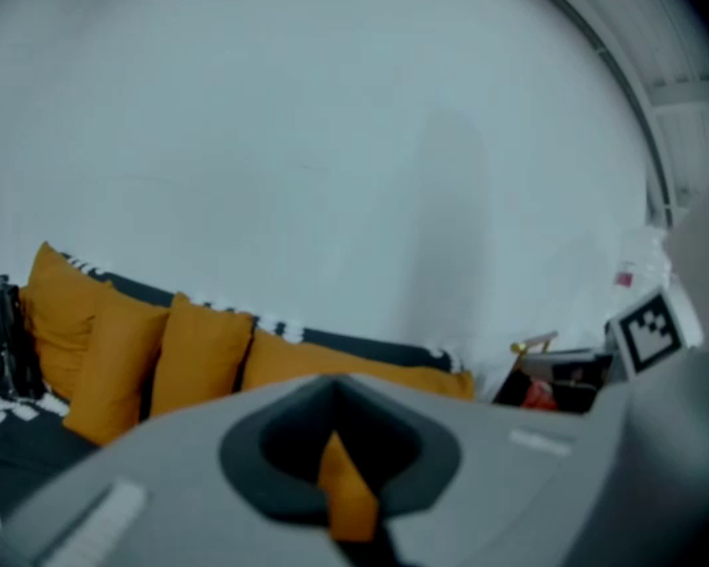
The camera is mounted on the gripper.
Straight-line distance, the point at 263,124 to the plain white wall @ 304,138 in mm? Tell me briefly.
Roughly 100 millimetres.
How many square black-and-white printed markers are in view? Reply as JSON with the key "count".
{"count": 1}
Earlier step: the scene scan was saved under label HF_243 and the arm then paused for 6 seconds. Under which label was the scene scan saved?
The scene scan was saved under label HF_243.
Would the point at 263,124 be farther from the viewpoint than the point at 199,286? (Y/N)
N
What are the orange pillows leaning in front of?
A dark backrest with white patterning
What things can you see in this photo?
There are pillows, a dark patterned couch or bed, a pale wall, a black-and-white marker, some items at the right, and part of the gripper.
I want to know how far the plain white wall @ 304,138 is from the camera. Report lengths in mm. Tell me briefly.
Somewhere near 364 millimetres.
